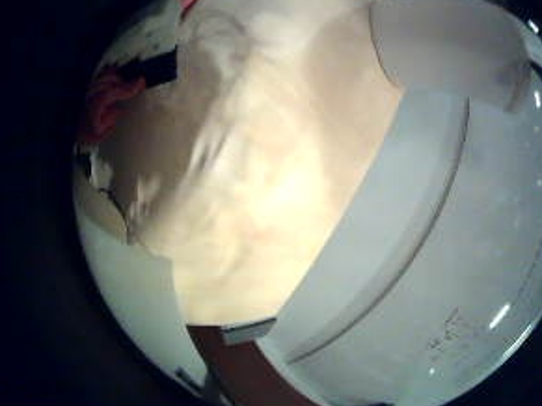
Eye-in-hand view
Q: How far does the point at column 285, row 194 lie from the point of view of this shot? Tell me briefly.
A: The depth is 15.0 centimetres.
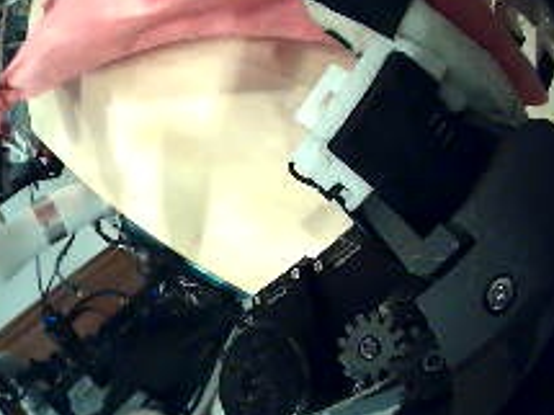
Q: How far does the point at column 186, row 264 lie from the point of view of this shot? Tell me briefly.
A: The depth is 35.4 centimetres.
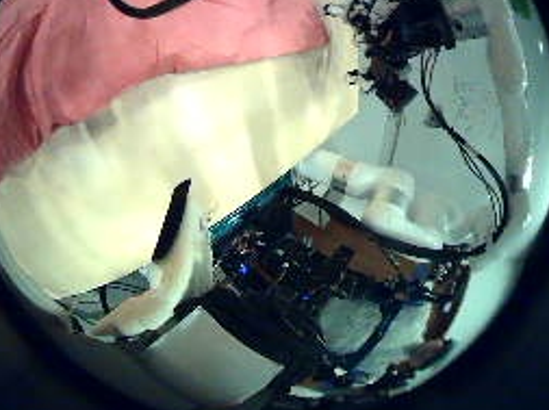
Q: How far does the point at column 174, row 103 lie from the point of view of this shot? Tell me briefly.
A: The depth is 15.0 centimetres.
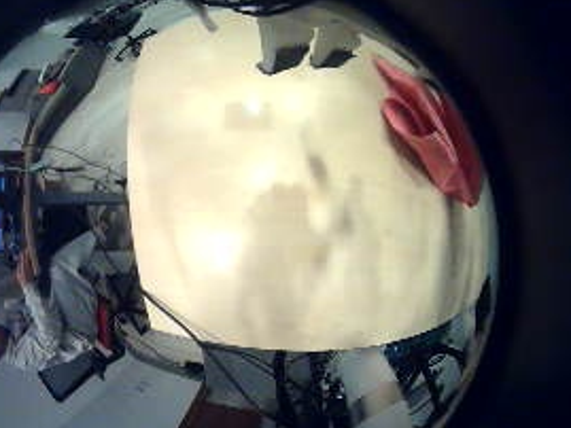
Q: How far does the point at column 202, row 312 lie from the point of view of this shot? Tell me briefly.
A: The depth is 19.1 centimetres.
